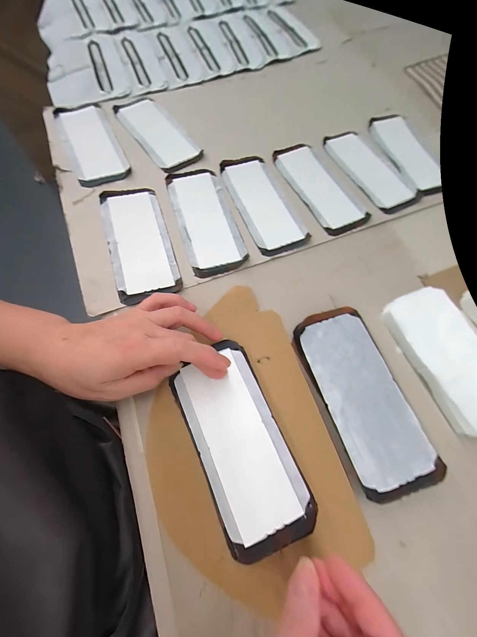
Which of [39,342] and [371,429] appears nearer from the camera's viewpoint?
[39,342]

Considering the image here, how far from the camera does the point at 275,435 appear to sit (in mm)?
227

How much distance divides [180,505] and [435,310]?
31.9cm

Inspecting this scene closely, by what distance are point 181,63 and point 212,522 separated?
2.445ft

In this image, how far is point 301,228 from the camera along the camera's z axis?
332 millimetres

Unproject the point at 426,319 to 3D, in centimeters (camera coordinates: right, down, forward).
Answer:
(20.1, 0.1, 27.6)

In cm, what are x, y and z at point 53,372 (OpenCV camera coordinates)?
(-14.1, 4.1, 19.7)

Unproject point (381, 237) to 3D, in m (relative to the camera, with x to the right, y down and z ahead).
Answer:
(0.186, -0.105, 0.336)

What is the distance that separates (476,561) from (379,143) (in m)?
0.519

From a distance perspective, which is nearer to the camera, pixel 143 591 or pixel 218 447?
pixel 218 447

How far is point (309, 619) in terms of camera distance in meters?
0.142

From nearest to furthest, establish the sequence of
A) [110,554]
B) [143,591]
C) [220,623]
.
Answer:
[220,623], [110,554], [143,591]

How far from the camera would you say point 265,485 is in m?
0.211

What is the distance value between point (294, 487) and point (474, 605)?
0.558ft

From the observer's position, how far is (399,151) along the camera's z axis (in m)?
0.411

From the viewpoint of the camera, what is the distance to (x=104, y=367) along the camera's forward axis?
196mm

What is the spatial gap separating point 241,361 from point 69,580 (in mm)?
200

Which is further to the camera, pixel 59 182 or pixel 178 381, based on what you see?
pixel 59 182

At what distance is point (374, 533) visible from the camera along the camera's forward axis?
21.7 cm

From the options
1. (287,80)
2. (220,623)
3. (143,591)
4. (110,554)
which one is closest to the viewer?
(220,623)

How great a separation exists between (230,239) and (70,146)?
25.3 centimetres

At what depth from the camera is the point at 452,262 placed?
0.328 m

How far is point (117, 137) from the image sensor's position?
0.393 m
